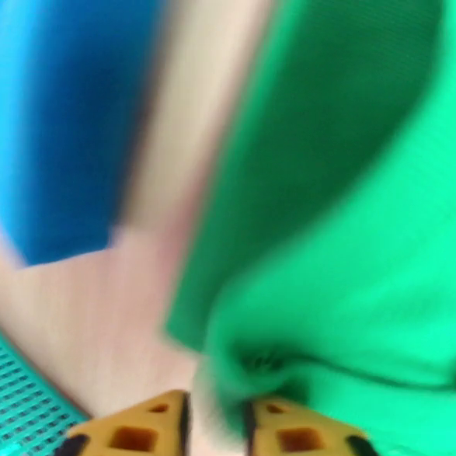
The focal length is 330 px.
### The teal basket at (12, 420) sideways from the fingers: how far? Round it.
That's 15 cm to the left.

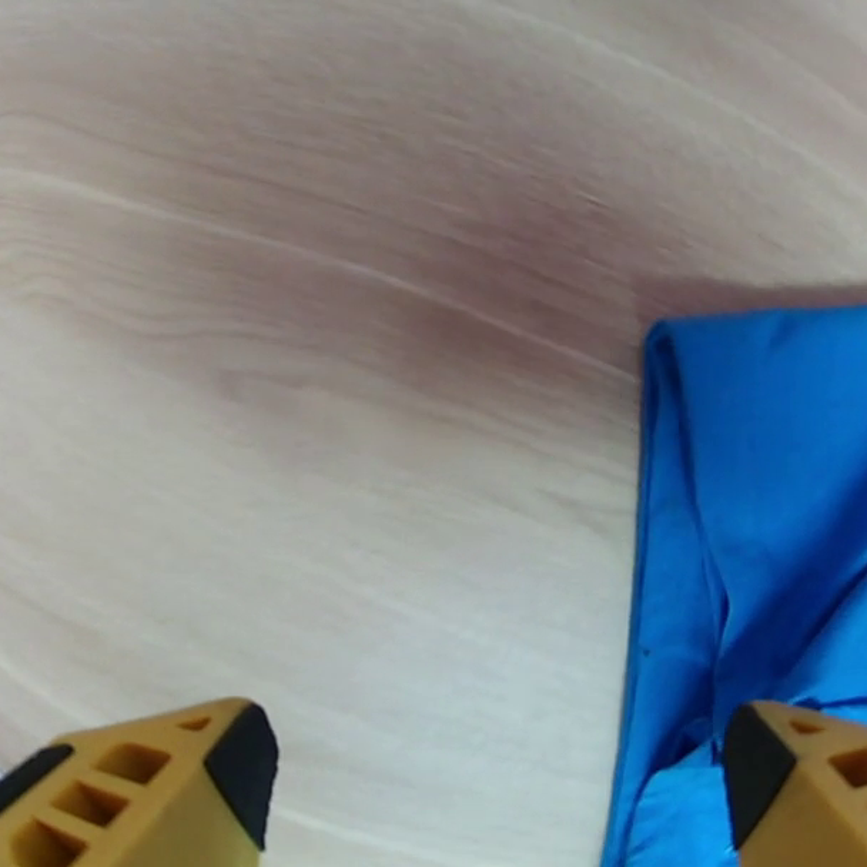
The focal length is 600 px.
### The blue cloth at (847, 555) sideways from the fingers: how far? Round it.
That's 11 cm to the right.

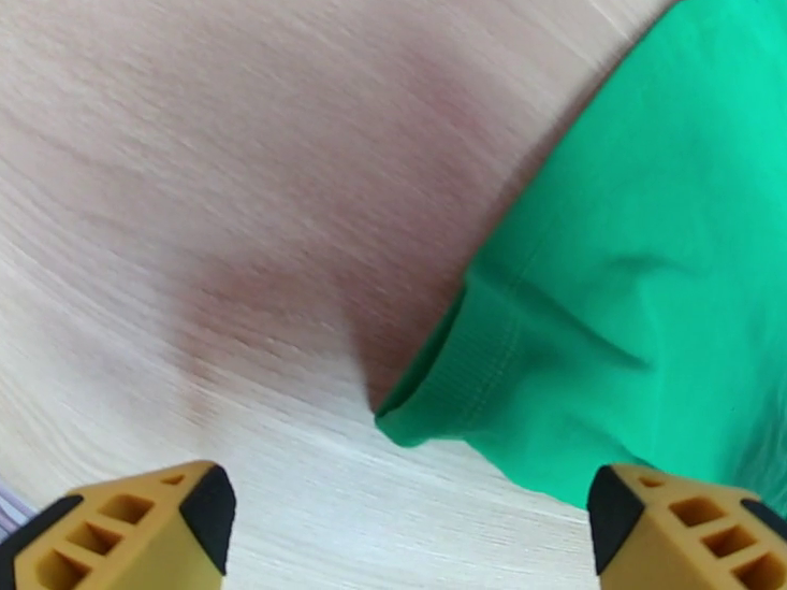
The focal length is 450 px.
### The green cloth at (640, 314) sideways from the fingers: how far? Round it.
That's 9 cm to the right.

